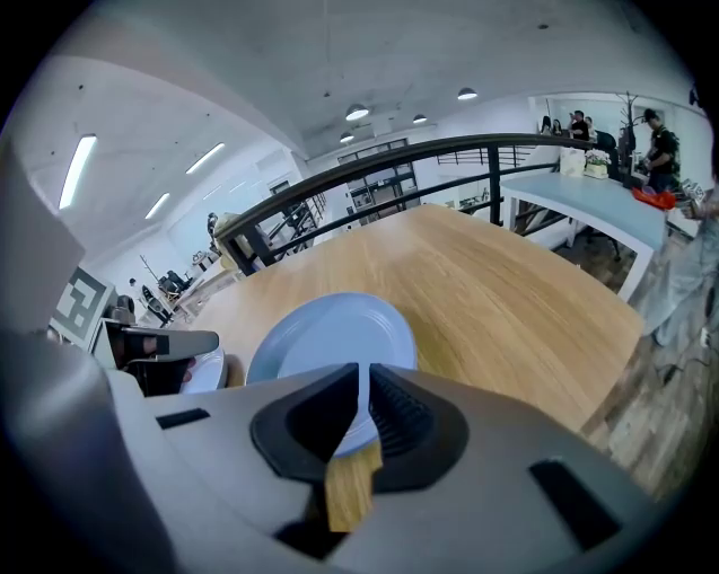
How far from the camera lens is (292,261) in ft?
2.153

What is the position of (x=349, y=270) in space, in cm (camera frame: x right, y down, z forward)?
(-2.7, -4.5, 44.4)

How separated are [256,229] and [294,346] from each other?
0.730m

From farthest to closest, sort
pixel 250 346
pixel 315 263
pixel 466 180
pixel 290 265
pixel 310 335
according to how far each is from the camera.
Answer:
pixel 466 180 > pixel 290 265 > pixel 315 263 > pixel 250 346 > pixel 310 335

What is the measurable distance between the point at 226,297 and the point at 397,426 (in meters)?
0.851

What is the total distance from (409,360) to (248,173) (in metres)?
5.758

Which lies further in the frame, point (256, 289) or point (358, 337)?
point (256, 289)

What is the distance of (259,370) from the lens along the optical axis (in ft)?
0.764

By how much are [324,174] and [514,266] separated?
2.404 ft

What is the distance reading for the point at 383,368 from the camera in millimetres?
96

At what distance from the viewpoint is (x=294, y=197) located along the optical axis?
2.189 ft

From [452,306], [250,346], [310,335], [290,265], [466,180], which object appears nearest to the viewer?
[452,306]

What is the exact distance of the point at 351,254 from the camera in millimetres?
515

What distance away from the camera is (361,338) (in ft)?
0.817

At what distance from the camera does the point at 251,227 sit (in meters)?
0.715

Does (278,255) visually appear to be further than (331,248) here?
Yes

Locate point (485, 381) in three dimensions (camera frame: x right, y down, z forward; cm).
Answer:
(14.3, 10.9, 15.1)

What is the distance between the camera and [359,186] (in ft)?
19.672

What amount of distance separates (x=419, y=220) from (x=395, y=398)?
1.918 feet

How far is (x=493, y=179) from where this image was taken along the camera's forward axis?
0.719m

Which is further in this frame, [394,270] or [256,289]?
[256,289]

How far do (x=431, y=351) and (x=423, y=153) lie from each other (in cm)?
82.9

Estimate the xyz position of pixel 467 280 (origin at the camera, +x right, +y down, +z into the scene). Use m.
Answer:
(0.196, -0.012, 0.275)
